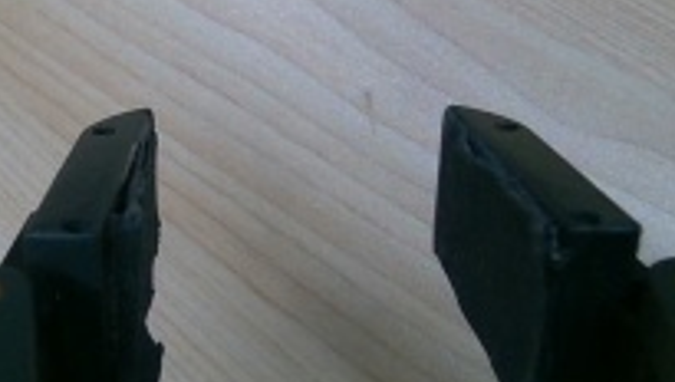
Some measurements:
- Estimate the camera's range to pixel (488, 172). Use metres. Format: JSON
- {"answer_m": 0.086}
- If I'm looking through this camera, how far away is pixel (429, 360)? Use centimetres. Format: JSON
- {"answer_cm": 14.6}
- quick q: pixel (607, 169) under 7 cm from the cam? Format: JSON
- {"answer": false}
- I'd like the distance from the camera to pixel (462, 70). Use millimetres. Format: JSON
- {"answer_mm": 162}
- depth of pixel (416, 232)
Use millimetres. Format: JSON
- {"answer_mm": 152}
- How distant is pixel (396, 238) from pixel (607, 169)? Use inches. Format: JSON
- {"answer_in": 1.8}
